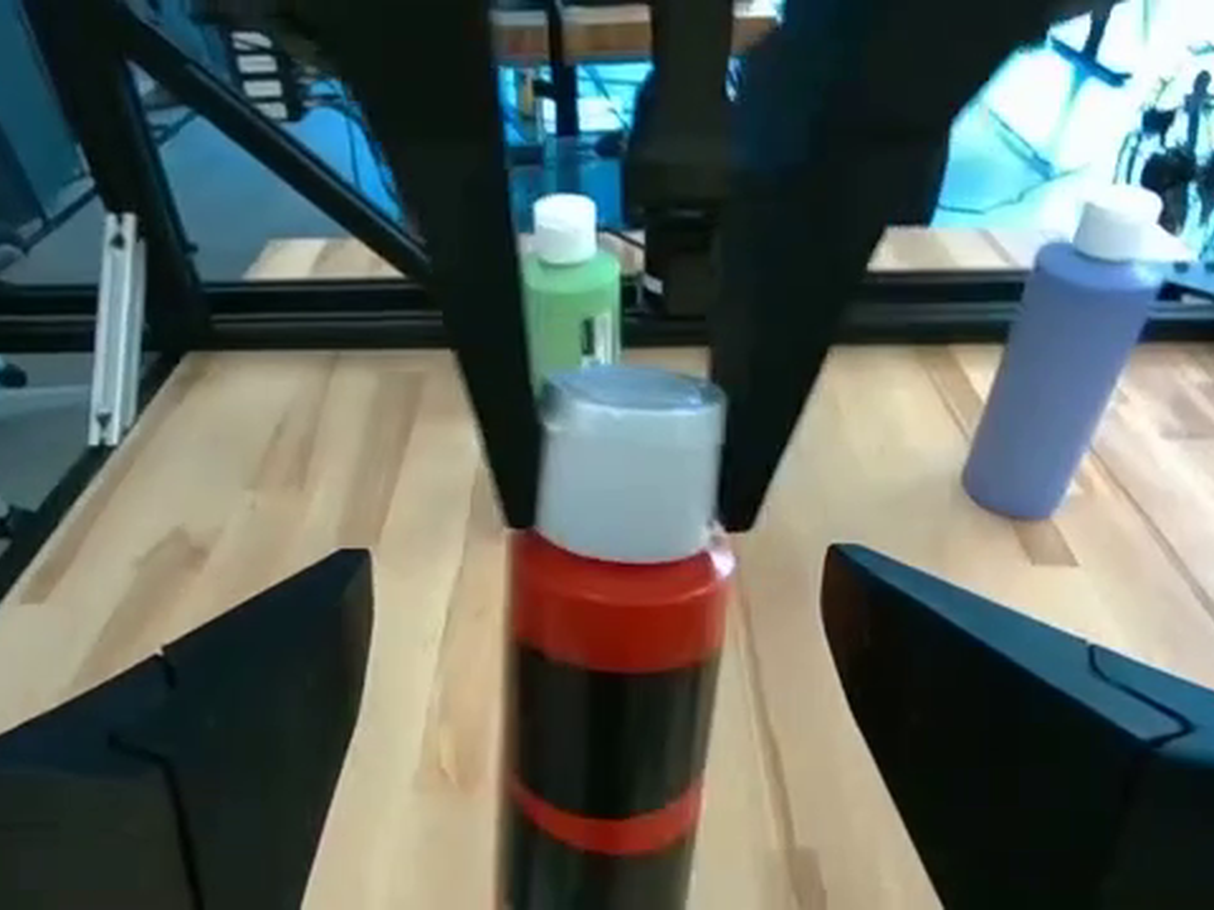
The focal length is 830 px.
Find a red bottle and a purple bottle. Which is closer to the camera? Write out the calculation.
Red bottle: at (615, 671), depth ≈ 10.9 cm
Purple bottle: at (1066, 355), depth ≈ 37.0 cm
Comparison: 10.9 < 37.0
Closer: red bottle
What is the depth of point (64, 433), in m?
1.93
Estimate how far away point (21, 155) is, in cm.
286.7
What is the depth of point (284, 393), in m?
0.56
